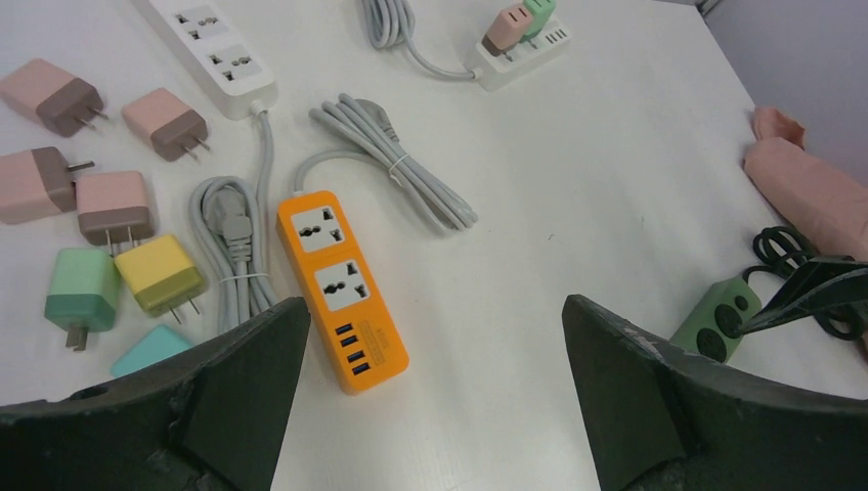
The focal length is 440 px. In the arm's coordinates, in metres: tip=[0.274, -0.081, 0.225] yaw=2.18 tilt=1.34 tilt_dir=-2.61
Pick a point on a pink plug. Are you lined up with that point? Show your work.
Pink plug: pixel (505, 28)
Where the gripper would land if lowered vertically: (354, 383)
Gap right in the picture ≈ 0.126 m
Gap up in the picture ≈ 0.364 m
Picture right, in the arm's axes = (cos(yaw), sin(yaw)) = (cos(2.18), sin(2.18)) = (-0.572, 0.820)
Picture up, in the arm's axes = (-sin(yaw), cos(yaw)) = (-0.820, -0.572)
Move = gap right × picture right + gap up × picture up = 0.126 × (-0.572, 0.820) + 0.364 × (-0.820, -0.572) = (-0.371, -0.105) m
Target = tip + move = (0.274, -0.081) + (-0.371, -0.105) = (-0.097, -0.186) m
Length of the move = √((-0.371)² + (-0.105)²) = 0.386 m
Lined up (within 0.02 m)? 0.386 ≥ 0.02, so no
